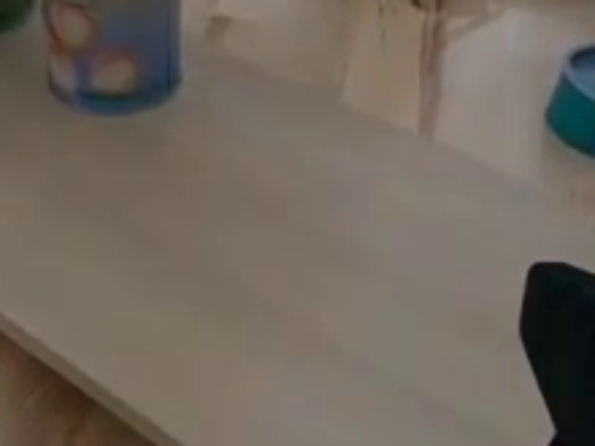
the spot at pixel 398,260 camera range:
359 millimeters
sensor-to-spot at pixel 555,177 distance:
478 millimeters
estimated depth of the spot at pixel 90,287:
327 millimeters
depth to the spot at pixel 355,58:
538 millimeters
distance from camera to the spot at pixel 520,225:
382 millimeters
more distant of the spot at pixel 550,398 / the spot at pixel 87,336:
The spot at pixel 87,336
